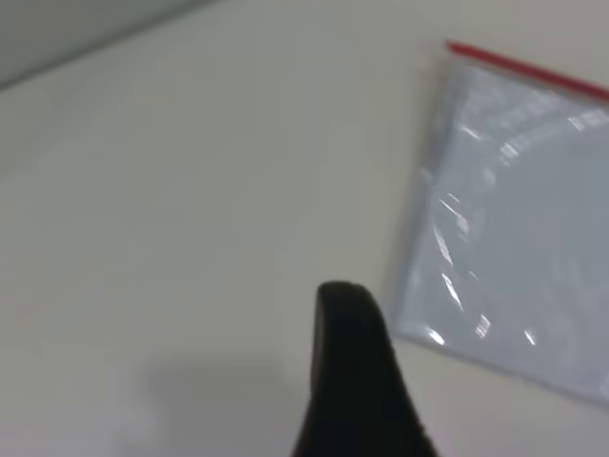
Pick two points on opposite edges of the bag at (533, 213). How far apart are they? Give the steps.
True size ≈ 23.3 cm
Endpoints: (494, 368), (569, 77)
Size in pixels = √((569 - 494)² + (368 - 77)²) = 301 px
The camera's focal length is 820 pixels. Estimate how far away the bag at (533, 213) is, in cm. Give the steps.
Depth = focal length · true size / size in pixels = 820 · 23.3 / 301 = 63.5 cm
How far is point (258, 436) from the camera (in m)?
0.592
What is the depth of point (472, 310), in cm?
60.3
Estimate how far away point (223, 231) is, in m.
0.634
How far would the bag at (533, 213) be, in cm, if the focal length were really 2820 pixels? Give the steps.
Depth = focal length · true size / size in pixels = 2820 · 23.3 / 301 = 218.3 cm
